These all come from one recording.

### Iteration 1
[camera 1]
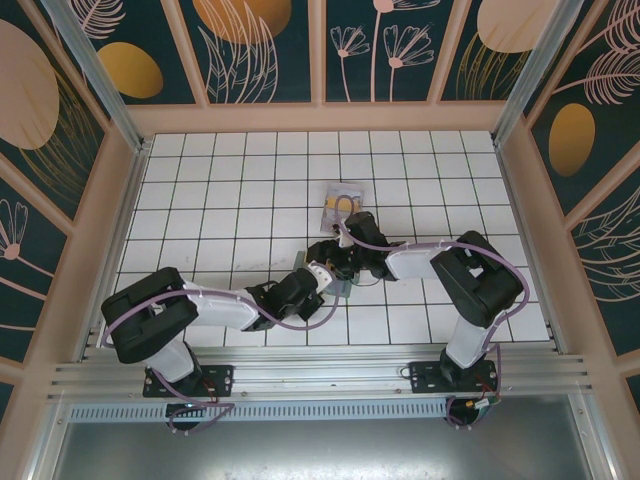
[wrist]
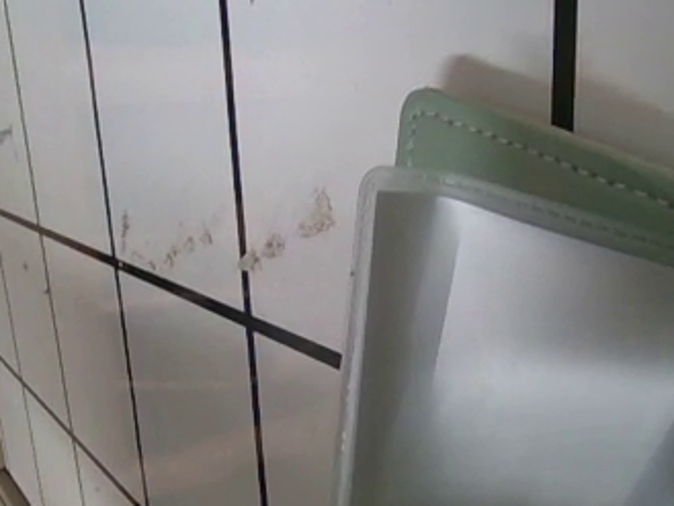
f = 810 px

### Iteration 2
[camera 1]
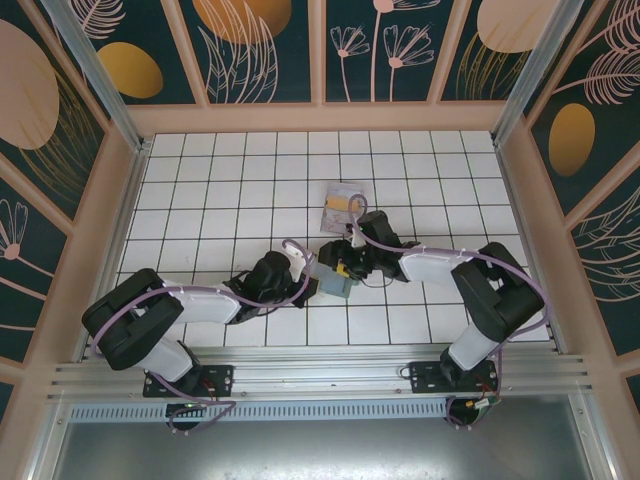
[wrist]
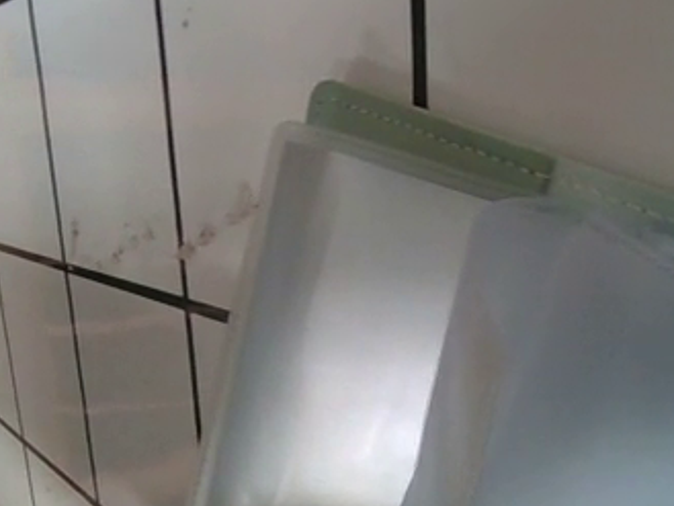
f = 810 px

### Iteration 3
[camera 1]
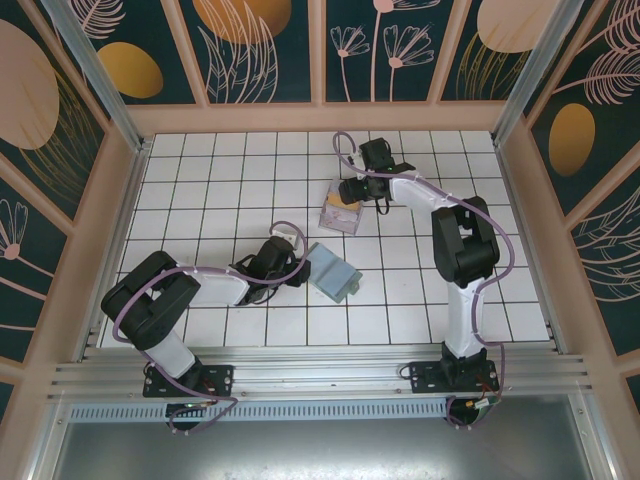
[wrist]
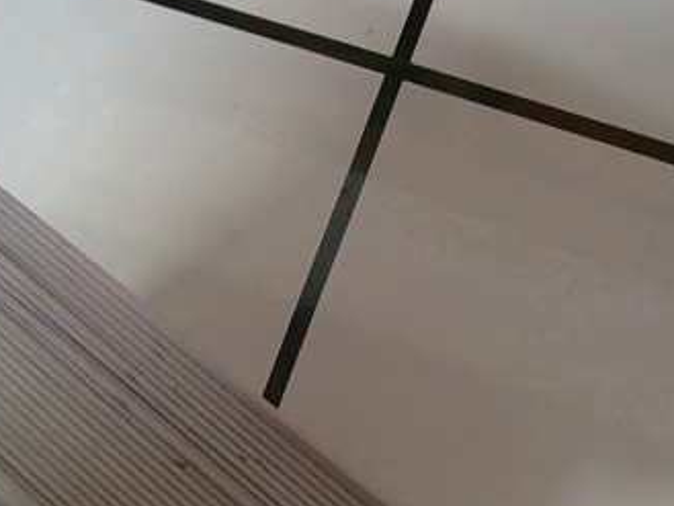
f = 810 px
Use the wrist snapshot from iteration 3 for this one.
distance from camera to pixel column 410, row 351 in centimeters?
15.8 centimeters
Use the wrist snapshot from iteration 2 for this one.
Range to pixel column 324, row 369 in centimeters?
15.9 centimeters
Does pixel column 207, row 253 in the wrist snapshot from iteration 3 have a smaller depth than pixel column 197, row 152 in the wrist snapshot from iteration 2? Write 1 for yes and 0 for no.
1
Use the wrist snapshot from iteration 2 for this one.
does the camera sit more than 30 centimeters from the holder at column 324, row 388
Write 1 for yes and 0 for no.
0
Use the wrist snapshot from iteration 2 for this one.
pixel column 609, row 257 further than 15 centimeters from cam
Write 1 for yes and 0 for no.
0
